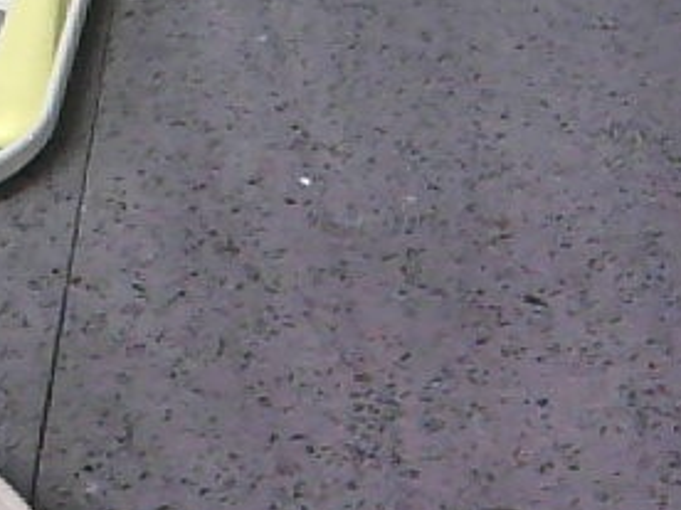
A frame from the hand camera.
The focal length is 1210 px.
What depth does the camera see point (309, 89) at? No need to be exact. about 0.39 m
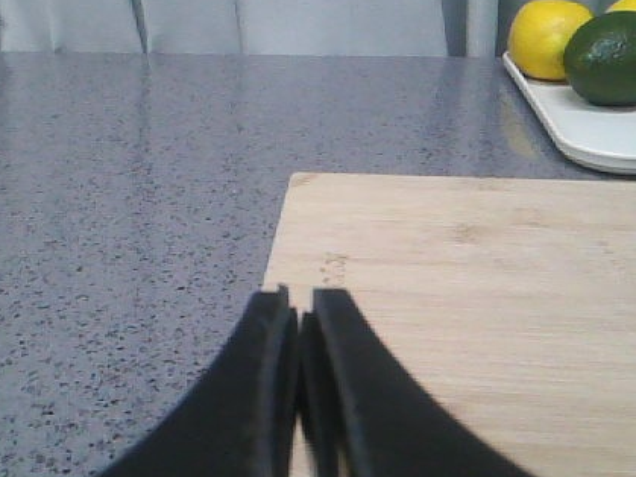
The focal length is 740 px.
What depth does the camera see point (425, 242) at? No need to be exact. about 0.32 m
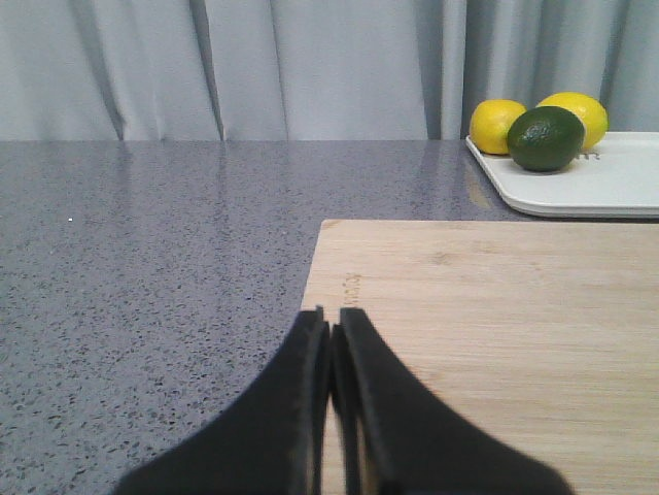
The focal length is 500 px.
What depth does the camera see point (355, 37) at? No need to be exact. about 0.64 m
